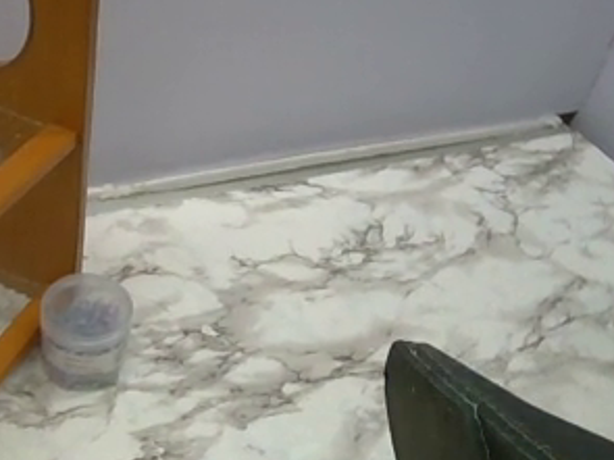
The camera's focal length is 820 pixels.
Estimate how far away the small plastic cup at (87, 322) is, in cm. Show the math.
Actual span ≈ 7.2 cm
Endpoints: (87, 275), (87, 388)
Span in pixels = 388 - 275 = 113 px
Depth = focal length · actual span / span in pixels = 820 · 7.2 / 113 = 52.2 cm
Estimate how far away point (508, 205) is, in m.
0.759
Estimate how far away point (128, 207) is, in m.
0.682
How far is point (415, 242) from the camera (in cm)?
69.7
